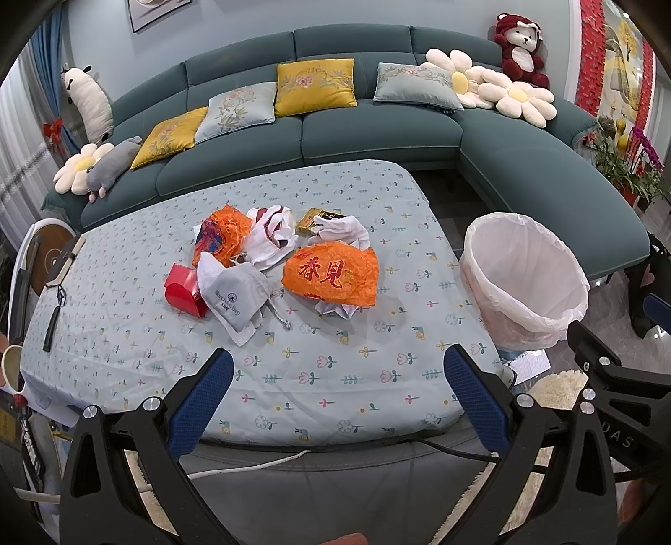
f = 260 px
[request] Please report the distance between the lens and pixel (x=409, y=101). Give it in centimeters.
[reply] 96.4 centimeters
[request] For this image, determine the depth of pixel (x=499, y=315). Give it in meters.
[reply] 0.290 meters
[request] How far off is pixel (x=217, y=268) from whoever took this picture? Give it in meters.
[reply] 0.337 meters
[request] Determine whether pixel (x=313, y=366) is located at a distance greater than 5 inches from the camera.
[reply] yes
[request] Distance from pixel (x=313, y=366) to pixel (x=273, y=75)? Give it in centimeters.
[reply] 148.6 centimeters
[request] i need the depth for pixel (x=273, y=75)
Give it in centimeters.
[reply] 109.7 centimeters
